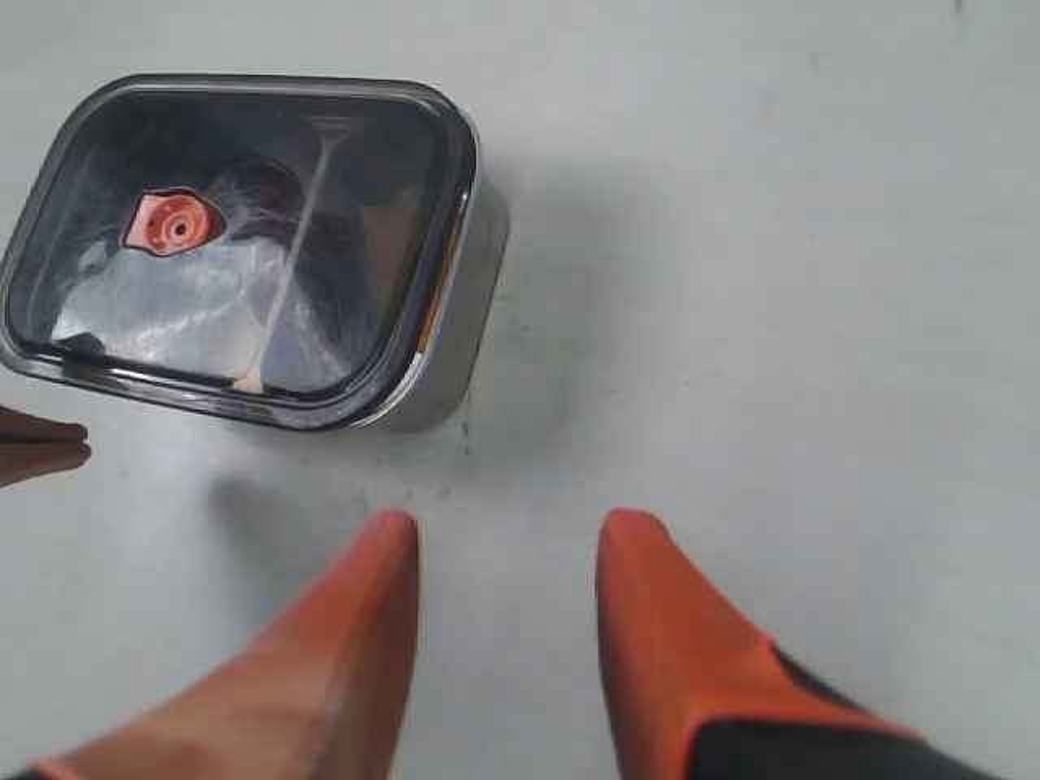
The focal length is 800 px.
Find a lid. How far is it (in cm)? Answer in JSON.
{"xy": [229, 251], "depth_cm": 32.1}
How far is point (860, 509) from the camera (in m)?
0.292
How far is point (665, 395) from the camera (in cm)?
33.0
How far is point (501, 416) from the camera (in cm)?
35.4
